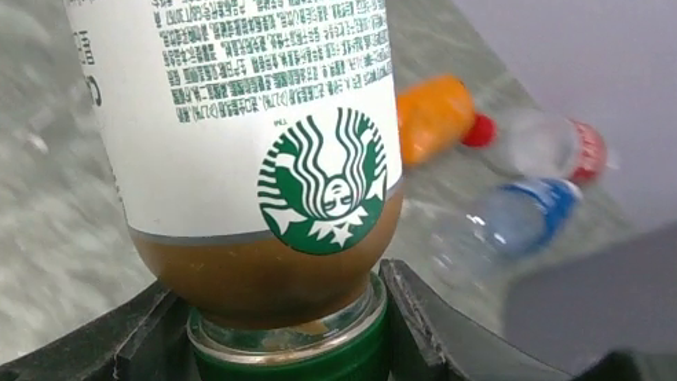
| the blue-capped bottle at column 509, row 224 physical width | 6.3 centimetres |
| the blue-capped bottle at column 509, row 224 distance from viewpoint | 52.2 centimetres |
